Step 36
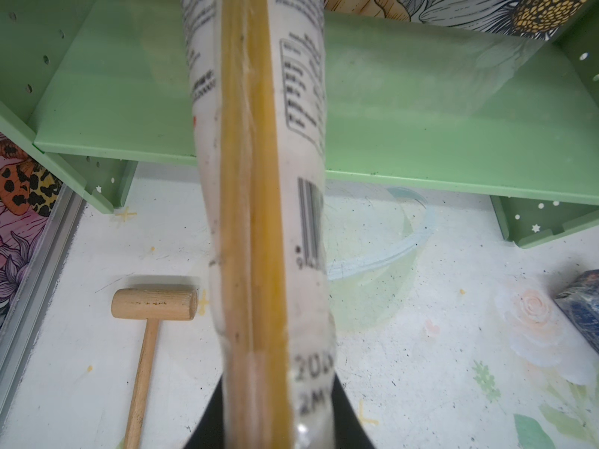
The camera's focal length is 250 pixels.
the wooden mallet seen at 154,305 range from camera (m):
0.23
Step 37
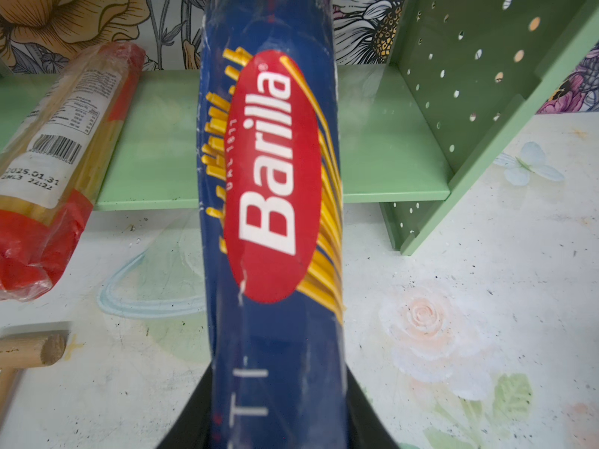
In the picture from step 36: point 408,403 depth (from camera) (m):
0.26
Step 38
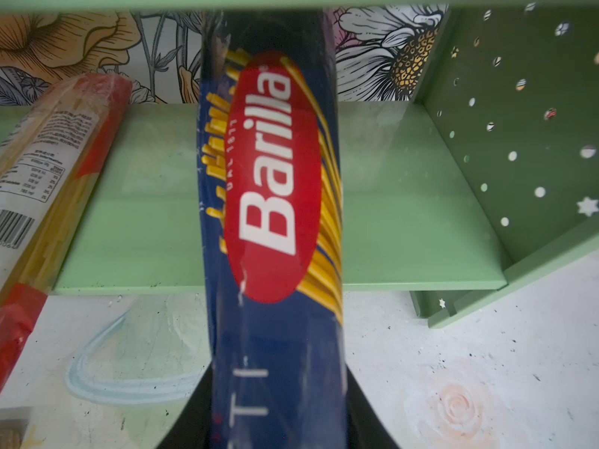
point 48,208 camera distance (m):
0.15
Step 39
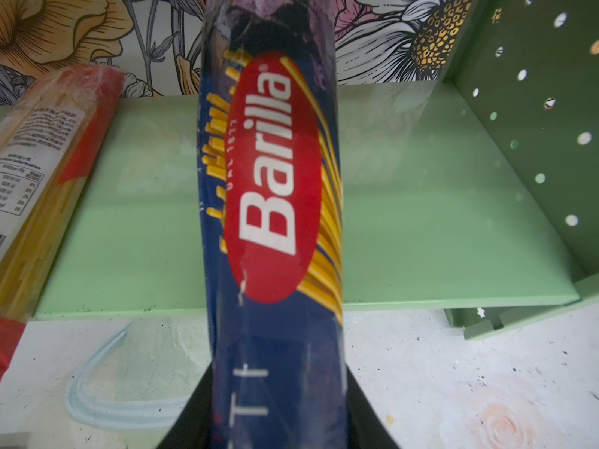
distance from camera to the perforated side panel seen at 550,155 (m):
0.17
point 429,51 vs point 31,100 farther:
point 429,51
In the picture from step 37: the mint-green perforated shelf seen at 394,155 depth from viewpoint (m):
0.24
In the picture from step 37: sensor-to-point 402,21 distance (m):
0.28
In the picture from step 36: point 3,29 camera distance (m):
0.15
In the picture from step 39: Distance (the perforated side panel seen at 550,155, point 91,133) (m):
0.31
